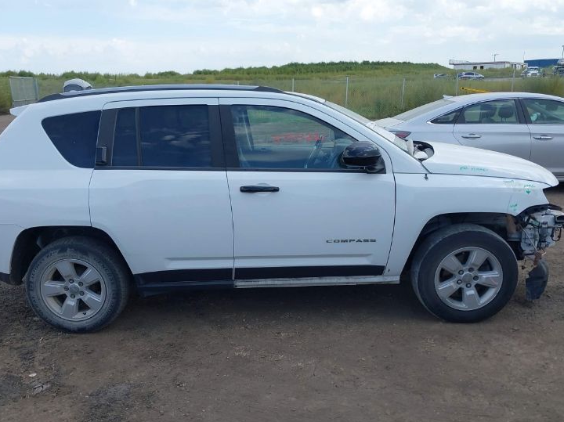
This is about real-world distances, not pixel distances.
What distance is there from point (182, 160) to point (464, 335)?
2.49 m

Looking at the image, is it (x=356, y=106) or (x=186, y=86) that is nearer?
(x=186, y=86)

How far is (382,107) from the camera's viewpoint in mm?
23649

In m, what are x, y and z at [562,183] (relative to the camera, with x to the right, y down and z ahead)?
(4.57, -0.45, 10.10)

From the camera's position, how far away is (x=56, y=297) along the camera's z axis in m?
4.70

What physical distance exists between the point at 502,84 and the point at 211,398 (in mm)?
25094

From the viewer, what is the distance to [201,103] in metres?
4.65

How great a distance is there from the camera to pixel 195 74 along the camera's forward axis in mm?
52890

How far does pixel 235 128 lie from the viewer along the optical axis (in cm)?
464

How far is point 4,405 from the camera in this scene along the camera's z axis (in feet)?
12.2

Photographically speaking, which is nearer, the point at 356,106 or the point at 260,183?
the point at 260,183

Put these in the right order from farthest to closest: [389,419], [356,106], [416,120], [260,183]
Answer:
1. [356,106]
2. [416,120]
3. [260,183]
4. [389,419]

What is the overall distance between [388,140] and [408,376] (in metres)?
1.80

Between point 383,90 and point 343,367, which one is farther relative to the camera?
point 383,90

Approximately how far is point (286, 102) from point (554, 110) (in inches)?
244

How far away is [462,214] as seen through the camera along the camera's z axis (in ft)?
15.9

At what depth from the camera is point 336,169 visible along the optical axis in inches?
181

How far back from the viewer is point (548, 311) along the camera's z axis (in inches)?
198

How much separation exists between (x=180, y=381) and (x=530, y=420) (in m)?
2.13

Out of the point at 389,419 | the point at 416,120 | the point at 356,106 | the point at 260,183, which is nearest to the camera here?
the point at 389,419

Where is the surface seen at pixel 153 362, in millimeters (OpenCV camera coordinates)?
(-908, 1065, 4270)

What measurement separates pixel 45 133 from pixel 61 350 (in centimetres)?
164

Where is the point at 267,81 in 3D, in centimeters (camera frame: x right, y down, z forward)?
(-74, -663, 3105)
